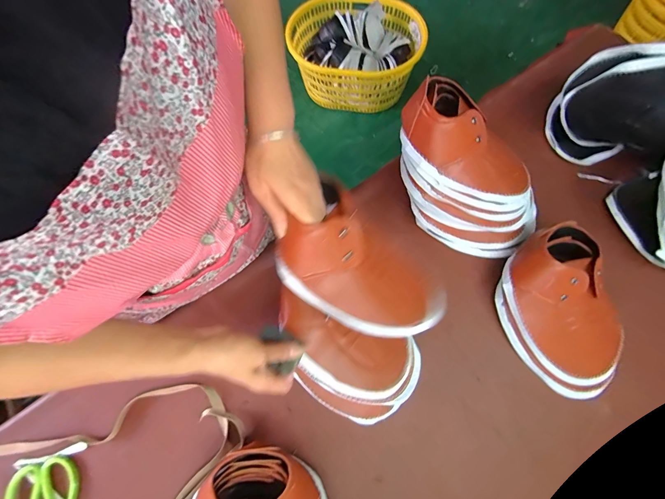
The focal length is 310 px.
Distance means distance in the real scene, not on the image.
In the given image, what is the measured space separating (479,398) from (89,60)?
0.617 m

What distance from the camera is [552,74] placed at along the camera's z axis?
62.7 centimetres

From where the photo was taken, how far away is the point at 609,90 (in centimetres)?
52.4

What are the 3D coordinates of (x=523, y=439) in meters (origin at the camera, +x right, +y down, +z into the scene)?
(0.306, 0.304, 0.489)

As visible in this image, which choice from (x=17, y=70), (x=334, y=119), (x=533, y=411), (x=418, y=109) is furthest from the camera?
(x=334, y=119)

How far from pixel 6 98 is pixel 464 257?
0.600 m

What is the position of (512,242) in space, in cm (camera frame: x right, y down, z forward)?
(33.1, -1.2, 56.1)

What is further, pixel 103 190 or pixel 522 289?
pixel 522 289

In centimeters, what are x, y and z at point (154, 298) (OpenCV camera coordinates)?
(-22.0, 6.1, 37.6)

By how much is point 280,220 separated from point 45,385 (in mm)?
280

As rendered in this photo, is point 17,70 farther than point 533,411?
No

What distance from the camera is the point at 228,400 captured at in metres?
0.507

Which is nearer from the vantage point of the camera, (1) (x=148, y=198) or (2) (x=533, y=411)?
(1) (x=148, y=198)

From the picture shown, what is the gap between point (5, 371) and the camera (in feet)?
0.892

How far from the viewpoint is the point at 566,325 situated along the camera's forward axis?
501 mm

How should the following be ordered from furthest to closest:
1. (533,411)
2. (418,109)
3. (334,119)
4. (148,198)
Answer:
(334,119)
(533,411)
(418,109)
(148,198)

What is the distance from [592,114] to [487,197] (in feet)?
0.978

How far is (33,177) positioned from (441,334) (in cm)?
55.3

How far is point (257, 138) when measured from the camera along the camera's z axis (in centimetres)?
32.9

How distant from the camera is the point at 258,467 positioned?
1.385 ft

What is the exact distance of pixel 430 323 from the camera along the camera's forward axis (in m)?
0.400

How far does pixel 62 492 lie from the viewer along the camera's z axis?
1.566 ft

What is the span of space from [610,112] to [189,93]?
0.703m
